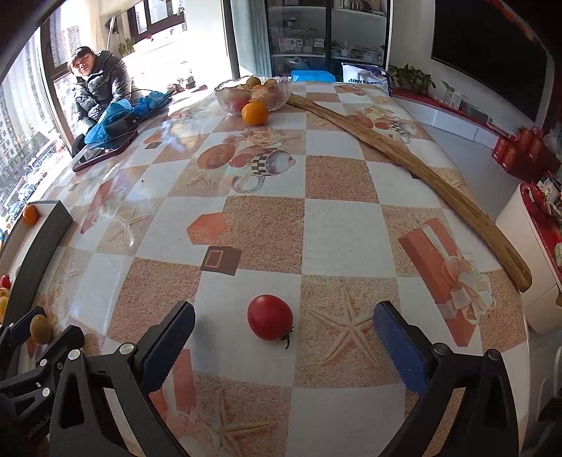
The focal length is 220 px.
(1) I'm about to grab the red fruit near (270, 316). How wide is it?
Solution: 2.3 centimetres
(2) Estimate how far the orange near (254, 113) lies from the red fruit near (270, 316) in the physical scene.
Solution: 24.4 centimetres
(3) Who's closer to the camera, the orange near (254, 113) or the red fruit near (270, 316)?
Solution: the red fruit
